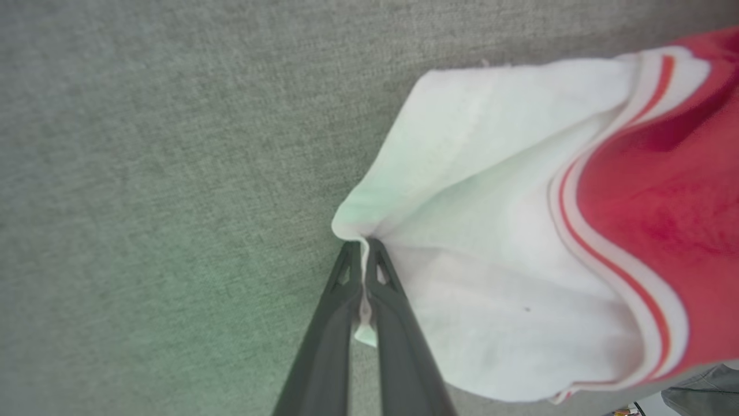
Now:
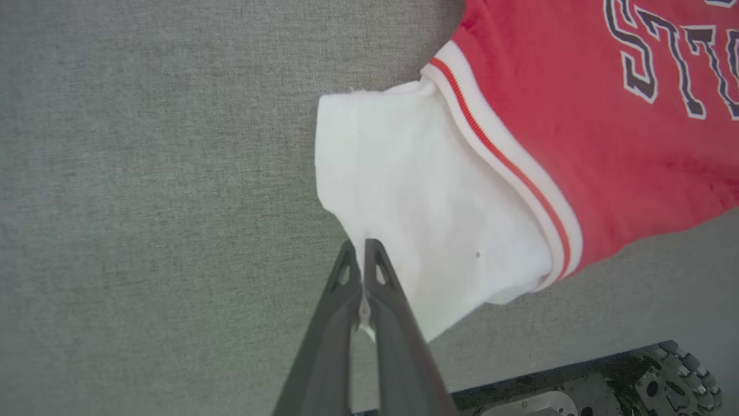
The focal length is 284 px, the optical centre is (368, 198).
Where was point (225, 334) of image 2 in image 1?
out of view
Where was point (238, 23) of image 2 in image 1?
[222, 297]
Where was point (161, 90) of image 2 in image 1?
[157, 377]
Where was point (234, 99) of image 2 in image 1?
[243, 372]
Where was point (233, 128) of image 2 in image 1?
[251, 394]
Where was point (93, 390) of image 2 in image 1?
out of view
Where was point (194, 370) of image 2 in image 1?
out of view
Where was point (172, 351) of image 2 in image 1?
out of view
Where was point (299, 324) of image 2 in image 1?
out of view
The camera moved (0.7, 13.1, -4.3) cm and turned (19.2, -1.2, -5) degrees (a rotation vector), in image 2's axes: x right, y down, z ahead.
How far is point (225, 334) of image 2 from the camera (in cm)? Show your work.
In image 1: out of view, so can't triangulate
Depth ≈ 12.9 cm
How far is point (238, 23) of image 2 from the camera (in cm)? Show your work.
In image 1: (222, 297)
Lens distortion: small
Without the rotation = (222, 297) rotated by (-19.2, 1.2, 5) degrees = (188, 404)
Shift in y = 404 − 23 = 381 px
Pixels from centre = 404 − 198 = 206 px
Depth = (focal length × move down − pixels from centre × move ahead) / shift = (284 × 13.1 − 206 × (-4.3)) / 381 = (3720.4 − (-885.8)) / 381 = 4606.2 / 381 = 12.1 cm
